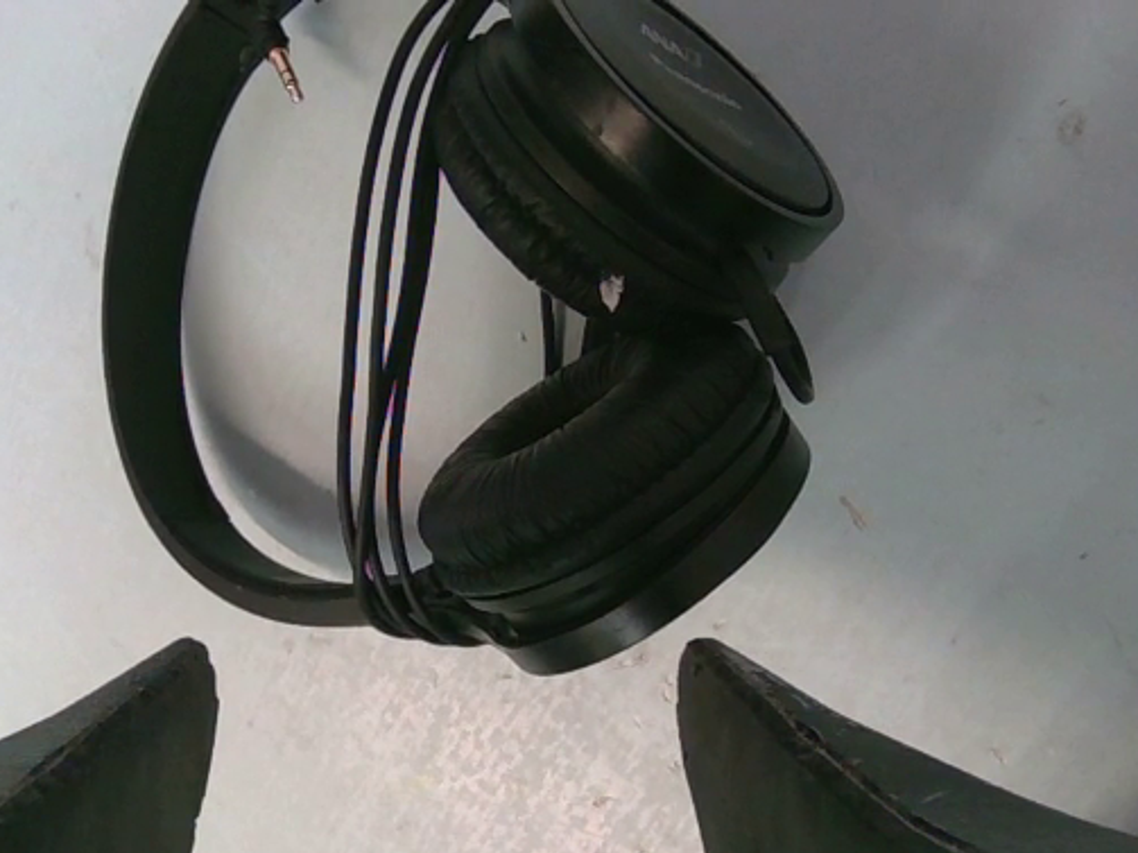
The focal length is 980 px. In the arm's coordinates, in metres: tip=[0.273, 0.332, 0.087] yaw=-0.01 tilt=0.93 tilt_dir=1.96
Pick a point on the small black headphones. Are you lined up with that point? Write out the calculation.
Small black headphones: pixel (634, 170)
Going straight down, the gripper lands at: (498, 642)
Offset right in the picture ≈ 0.027 m
Offset up in the picture ≈ 0.071 m
Picture right, in the arm's axes = (cos(yaw), sin(yaw)) = (cos(-0.01), sin(-0.01)) = (1.000, -0.010)
Picture up, in the arm's axes = (-sin(yaw), cos(yaw)) = (0.010, 1.000)
Move = offset right × picture right + offset up × picture up = 0.027 × (1.000, -0.010) + 0.071 × (0.010, 1.000) = (0.028, 0.071) m
Target = tip + move = (0.273, 0.332) + (0.028, 0.071) = (0.301, 0.403) m
Distance to move = √(0.028² + 0.071²) = 0.076 m
Lined up (within 0.02 m)? 0.076 ≥ 0.02, so no
